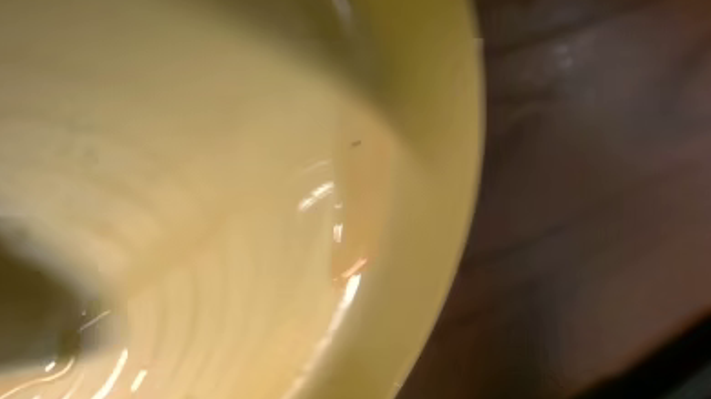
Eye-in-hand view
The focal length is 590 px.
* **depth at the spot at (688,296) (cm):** 30.6
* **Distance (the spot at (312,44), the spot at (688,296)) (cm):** 27.7
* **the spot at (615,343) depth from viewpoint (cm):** 28.2
